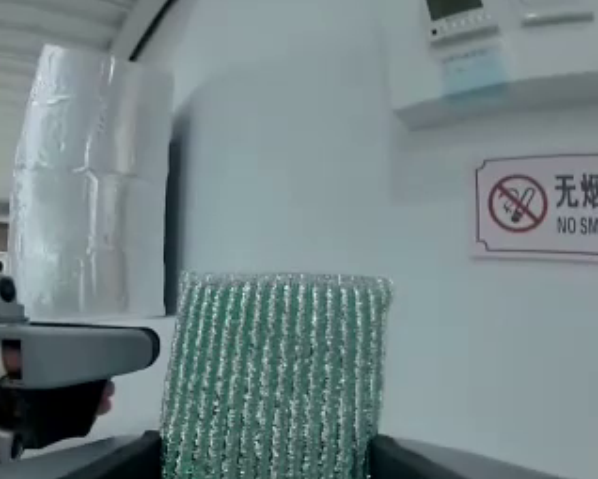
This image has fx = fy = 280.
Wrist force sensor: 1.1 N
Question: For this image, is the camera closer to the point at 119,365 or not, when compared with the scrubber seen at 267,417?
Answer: no

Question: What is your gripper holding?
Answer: A green and silver scrubbing pad

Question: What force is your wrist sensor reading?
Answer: My wrist force sensor reads 1.1 N.

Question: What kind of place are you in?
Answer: You are indoors, facing a pale wall with a sign on it.

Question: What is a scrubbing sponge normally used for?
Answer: Cleaning dishes and pans

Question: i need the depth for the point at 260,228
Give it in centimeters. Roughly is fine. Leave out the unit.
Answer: 54

